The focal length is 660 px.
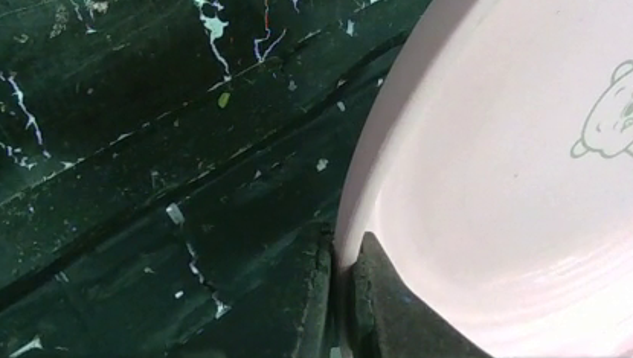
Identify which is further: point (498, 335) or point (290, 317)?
point (498, 335)

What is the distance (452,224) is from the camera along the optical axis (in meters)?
0.164

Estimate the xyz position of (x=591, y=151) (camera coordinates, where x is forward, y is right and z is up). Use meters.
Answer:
(0.171, 0.073, 0.007)

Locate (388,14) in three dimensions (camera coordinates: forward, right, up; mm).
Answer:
(327, 36, 82)

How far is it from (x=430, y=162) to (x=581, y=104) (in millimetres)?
44

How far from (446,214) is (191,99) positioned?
0.150 m

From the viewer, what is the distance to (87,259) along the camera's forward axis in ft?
0.887

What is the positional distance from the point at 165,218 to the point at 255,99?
6.5cm

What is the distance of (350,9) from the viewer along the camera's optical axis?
1.023 feet

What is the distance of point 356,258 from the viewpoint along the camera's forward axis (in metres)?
0.121

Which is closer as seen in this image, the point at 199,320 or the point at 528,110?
the point at 528,110

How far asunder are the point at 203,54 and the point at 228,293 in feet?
0.362

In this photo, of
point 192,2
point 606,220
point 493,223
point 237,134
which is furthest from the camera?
point 237,134

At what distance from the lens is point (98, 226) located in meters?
0.270

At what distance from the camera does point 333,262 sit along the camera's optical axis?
0.415 feet

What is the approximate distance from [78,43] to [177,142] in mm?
57

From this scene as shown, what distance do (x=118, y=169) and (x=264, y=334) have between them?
198 millimetres

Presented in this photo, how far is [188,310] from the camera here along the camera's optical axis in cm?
30.0

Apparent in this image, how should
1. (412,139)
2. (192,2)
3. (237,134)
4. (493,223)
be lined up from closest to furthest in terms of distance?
1. (412,139)
2. (493,223)
3. (192,2)
4. (237,134)

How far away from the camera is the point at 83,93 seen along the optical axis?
0.252 meters

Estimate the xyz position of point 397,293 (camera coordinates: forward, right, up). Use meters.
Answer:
(0.103, 0.013, -0.018)

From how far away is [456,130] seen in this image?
140 mm

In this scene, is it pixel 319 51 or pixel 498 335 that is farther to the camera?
pixel 319 51
